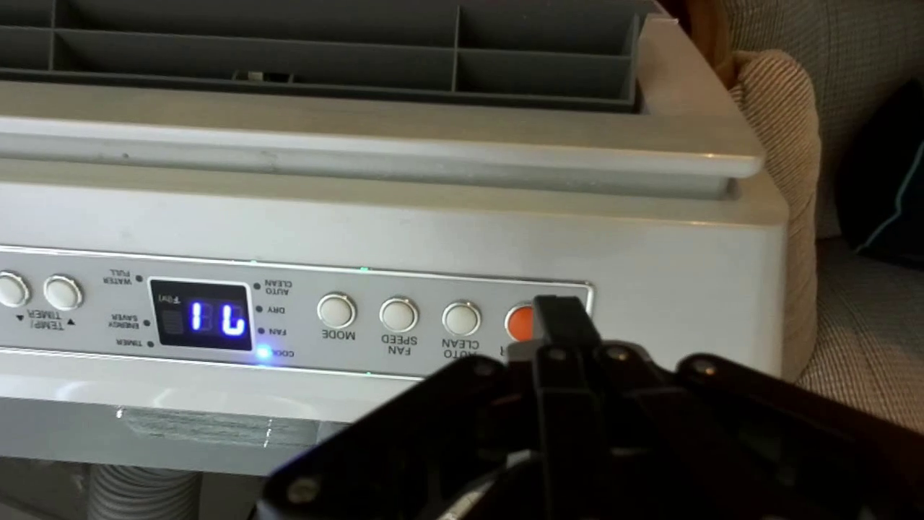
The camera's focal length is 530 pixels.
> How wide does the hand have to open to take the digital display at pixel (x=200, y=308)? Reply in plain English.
The width across the digital display at pixel (x=200, y=308) works out to 1.5 inches.
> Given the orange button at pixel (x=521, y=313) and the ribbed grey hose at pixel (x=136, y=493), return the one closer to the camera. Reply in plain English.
For the orange button at pixel (x=521, y=313) versus the ribbed grey hose at pixel (x=136, y=493), closer to the camera is the orange button.
